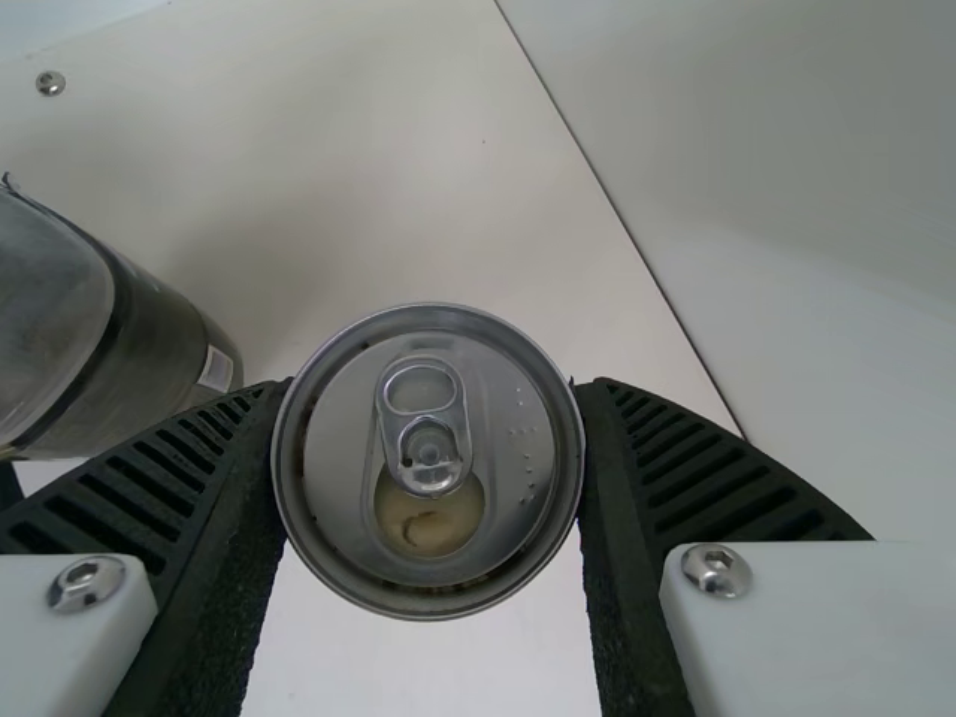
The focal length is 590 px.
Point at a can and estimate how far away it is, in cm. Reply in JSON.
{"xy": [429, 433], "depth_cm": 9.6}
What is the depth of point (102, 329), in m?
0.147
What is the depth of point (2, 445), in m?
0.145
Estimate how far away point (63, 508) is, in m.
0.078
